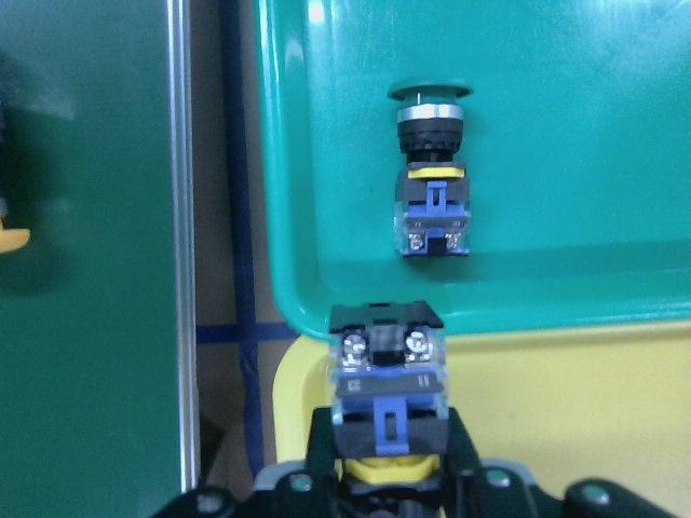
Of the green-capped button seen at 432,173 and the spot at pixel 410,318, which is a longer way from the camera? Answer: the green-capped button seen at 432,173
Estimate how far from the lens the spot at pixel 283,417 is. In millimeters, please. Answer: ~240 mm
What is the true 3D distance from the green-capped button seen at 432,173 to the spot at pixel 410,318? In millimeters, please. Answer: ~93 mm
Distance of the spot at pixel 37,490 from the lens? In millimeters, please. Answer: ~196 mm
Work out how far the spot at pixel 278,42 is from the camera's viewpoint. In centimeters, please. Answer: ~22.2 cm
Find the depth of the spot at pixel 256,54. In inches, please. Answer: ~8.8 in
